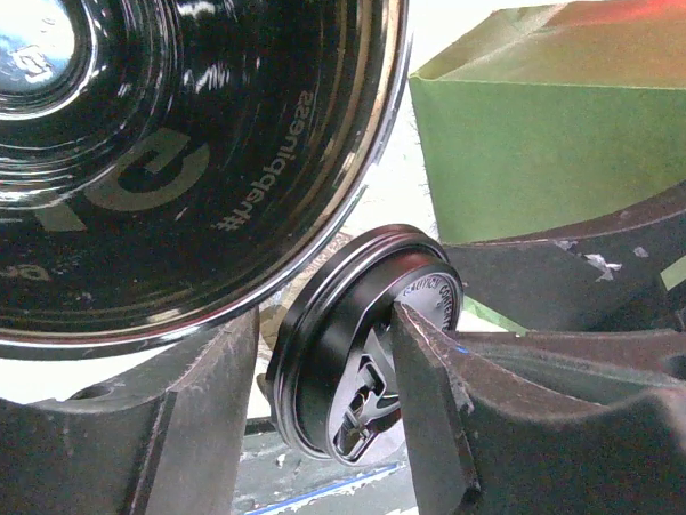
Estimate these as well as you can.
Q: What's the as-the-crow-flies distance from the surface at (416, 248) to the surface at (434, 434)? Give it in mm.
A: My estimate is 73 millimeters.
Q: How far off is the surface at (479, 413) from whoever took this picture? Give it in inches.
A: It's roughly 2.5 inches from the lens.
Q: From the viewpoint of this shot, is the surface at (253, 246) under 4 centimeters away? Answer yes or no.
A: No.
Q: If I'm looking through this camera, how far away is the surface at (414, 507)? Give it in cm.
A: About 48.8 centimeters.
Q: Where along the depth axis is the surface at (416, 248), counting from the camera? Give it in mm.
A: 150 millimeters.
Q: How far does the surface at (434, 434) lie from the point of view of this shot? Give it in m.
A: 0.088 meters, roughly.
